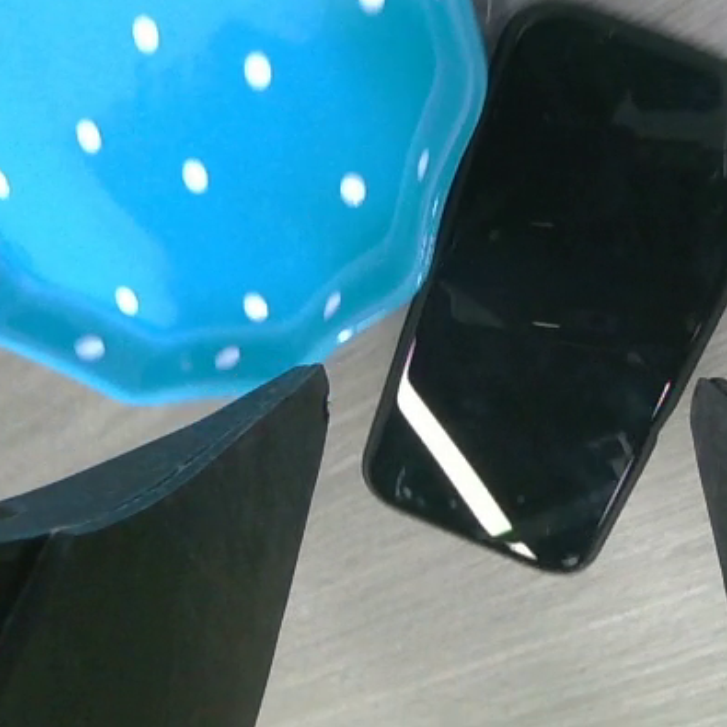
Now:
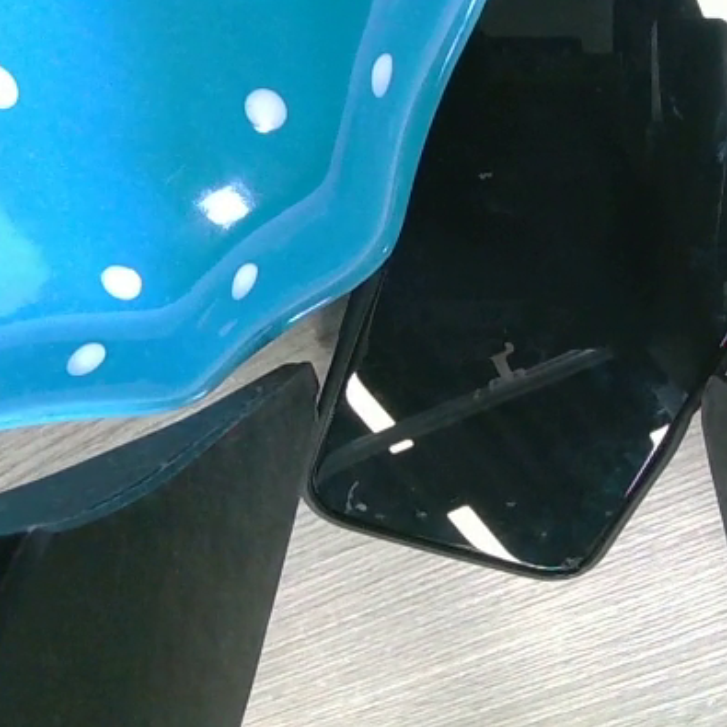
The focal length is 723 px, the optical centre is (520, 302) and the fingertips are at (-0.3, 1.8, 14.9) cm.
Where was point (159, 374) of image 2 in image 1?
[274, 370]
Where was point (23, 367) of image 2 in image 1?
[186, 361]
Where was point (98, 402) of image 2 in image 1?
[234, 388]
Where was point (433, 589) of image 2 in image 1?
[469, 583]
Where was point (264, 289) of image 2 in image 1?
[344, 311]
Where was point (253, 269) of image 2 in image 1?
[337, 297]
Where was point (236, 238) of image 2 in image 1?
[329, 276]
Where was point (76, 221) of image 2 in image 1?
[231, 260]
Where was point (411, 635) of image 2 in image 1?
[451, 628]
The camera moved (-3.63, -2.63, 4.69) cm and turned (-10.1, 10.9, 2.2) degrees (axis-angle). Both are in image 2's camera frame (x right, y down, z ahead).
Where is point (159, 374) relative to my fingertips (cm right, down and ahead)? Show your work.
Match in image 1: (274, 370)
Lens distortion: small
Corrected for the turn = (274, 370) rotated by (10.1, -10.9, -2.2) degrees = (109, 255)
Parallax in y = 255 - 374 = -119 px
Pixels from centre = 255 - 302 = -47 px
Depth = (focal length · move down - pixels from centre · move ahead) / parallax = (723 · (-2.63) - (-47) · 4.69) / (-119) = (-1901.49 - (-220.43)) / (-119) = -1681.06 / (-119) = 14.1 cm
Right of the camera = (x - centre x) · depth / focal length = (159 - 520) · 14.1 / 723 = -7.0 cm
Down from the camera = (y - centre y) · depth / focal length = (374 - 302) · 14.1 / 723 = 1.4 cm
Offset = (right, down, depth) - fingertips = (-7.0, 1.4, 14.1) - (-0.3, 1.8, 14.9) = (-6.7, -0.4, -0.8) cm
Would the fingertips close on that exact spot? no
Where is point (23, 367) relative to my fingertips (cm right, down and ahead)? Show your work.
Match in image 1: (186, 361)
Lens distortion: small
Corrected for the turn = (186, 361) rotated by (10.1, -10.9, -2.2) degrees = (1, 249)
Parallax in y = 249 - 367 = -118 px
Pixels from centre = 249 - 302 = -53 px
Depth = (focal length · move down - pixels from centre · move ahead) / parallax = (723 · (-2.63) - (-53) · 4.69) / (-118) = (-1901.49 - (-248.57)) / (-118) = -1652.92 / (-118) = 14.0 cm
Right of the camera ≈ -9.8 cm
Down from the camera ≈ 1.3 cm
Offset = (right, down, depth) - fingertips = (-9.8, 1.3, 14.0) - (-0.3, 1.8, 14.9) = (-9.5, -0.5, -0.9) cm
Would the fingertips close on that exact spot? no
